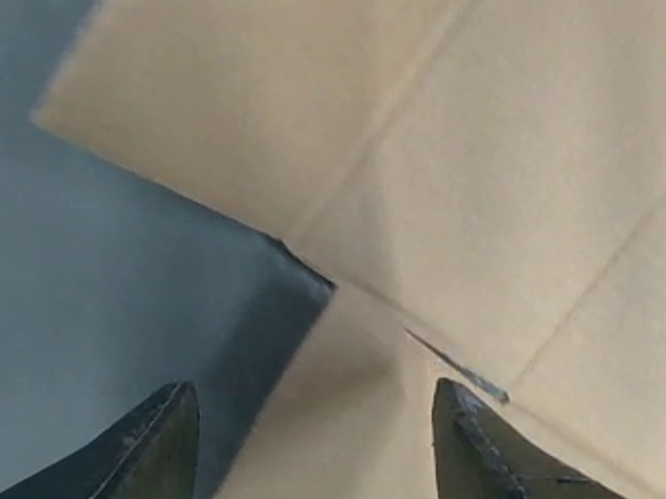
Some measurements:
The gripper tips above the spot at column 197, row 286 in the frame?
No.

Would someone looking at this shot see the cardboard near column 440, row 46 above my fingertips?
Yes.

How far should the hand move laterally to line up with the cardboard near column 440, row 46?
2.5 centimetres to the right.

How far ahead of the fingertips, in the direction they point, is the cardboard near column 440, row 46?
6.1 centimetres.

